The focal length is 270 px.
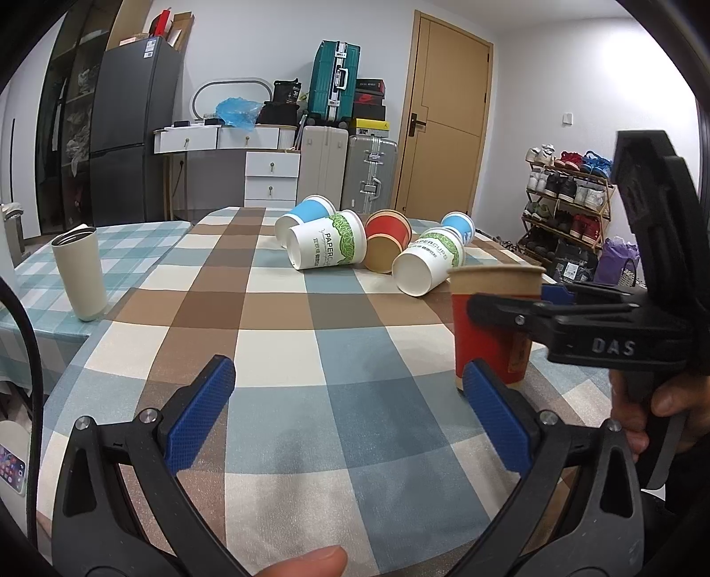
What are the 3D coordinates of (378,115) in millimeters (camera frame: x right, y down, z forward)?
(225, -1299, 1838)

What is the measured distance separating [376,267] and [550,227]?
2.181 m

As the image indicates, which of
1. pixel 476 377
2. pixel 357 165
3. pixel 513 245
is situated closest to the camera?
pixel 476 377

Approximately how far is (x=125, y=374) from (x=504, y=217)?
3178mm

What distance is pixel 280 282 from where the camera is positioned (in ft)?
1.116

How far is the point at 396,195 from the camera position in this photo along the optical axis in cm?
264.1

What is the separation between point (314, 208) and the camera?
1.464ft

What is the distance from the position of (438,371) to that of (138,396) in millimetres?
260

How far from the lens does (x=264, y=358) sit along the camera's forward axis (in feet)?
0.713

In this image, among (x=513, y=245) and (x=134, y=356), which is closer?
(x=134, y=356)

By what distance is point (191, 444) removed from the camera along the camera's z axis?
2.56 inches

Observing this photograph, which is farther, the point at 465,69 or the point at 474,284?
the point at 465,69

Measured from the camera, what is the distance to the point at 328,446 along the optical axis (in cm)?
15.0

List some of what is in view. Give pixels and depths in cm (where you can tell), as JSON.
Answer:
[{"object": "red paper cup", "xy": [491, 326]}, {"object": "checked counter", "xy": [310, 355], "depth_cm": 23.0}, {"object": "cream tumbler", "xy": [79, 272]}]

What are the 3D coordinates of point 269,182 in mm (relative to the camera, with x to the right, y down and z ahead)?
(-551, -687, 1732)

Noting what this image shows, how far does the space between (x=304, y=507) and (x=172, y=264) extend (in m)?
0.383

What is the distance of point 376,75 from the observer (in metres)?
2.100

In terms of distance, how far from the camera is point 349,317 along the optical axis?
28.9cm
